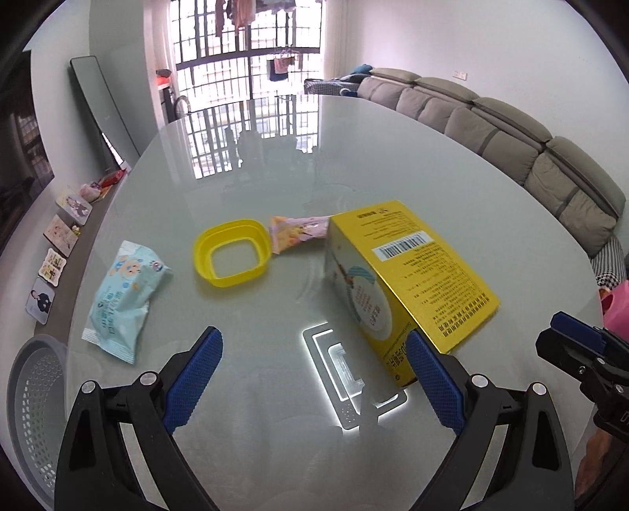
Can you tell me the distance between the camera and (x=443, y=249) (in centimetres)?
14.6

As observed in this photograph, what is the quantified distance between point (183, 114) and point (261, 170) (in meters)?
3.176

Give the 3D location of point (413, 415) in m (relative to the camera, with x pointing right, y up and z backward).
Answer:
(0.071, -0.109, -0.137)

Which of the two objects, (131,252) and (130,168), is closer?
(131,252)

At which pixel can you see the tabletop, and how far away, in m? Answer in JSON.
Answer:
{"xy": [346, 377], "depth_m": 0.159}

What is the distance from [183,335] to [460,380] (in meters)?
0.194

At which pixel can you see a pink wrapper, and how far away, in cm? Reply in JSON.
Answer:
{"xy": [298, 232], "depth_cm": 22.9}

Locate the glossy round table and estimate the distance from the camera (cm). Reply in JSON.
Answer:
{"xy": [274, 177], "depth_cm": 34.3}

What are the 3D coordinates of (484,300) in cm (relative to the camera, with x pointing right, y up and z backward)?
(10.4, -2.3, -11.9)

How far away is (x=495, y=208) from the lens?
1.057 feet

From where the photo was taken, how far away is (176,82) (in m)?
2.181

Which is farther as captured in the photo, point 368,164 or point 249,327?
point 368,164

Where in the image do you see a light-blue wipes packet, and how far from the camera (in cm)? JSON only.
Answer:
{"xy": [125, 295], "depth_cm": 16.2}

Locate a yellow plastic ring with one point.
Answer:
(232, 251)

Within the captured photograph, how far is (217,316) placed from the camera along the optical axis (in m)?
0.188

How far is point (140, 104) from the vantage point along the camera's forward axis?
1292 mm

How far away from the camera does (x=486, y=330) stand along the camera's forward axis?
0.179 m

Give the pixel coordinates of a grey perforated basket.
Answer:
[35,412]

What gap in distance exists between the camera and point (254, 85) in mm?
2929

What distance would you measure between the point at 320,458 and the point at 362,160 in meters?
0.421

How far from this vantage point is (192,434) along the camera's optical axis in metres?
0.121

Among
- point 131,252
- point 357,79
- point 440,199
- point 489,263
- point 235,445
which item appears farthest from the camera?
point 357,79

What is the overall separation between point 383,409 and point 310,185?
28.7 cm
